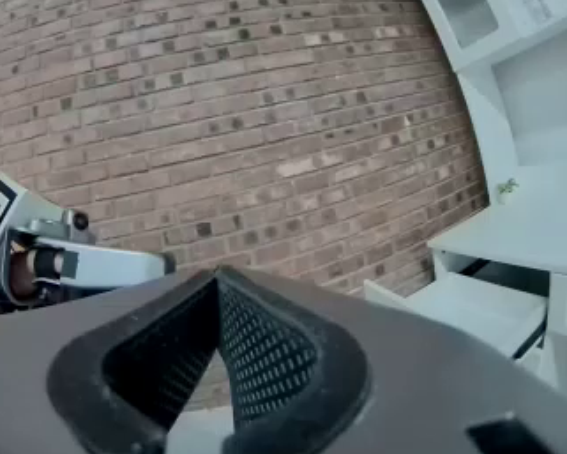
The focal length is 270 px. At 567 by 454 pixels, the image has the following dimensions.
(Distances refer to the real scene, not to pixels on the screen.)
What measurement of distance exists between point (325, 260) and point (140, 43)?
0.915 metres

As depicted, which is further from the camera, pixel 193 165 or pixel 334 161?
pixel 334 161

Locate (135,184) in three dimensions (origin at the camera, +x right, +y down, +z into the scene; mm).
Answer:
(-419, -102, 684)

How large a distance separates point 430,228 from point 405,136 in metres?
0.354

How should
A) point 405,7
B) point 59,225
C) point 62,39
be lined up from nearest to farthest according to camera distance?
point 59,225 → point 62,39 → point 405,7

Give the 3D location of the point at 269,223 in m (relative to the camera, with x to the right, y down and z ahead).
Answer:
(-0.041, -0.010, 0.824)

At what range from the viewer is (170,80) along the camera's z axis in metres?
0.660

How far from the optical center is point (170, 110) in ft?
2.222

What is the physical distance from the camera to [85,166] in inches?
24.72

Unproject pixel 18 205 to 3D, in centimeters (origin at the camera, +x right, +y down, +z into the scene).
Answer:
(-20.6, 0.0, 15.2)

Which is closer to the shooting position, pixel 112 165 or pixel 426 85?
pixel 112 165

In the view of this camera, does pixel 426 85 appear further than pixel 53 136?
Yes

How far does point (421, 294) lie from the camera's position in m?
0.841

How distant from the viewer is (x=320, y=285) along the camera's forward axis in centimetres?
90.7

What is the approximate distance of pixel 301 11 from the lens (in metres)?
0.752

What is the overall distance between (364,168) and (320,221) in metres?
0.234

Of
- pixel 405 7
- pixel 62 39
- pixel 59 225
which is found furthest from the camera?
pixel 405 7

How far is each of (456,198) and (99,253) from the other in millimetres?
1220

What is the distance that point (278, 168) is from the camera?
0.807m

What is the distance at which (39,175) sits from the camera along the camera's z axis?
1.923 ft

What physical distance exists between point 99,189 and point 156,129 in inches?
9.71

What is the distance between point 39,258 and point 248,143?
0.673 metres

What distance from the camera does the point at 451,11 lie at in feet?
2.341
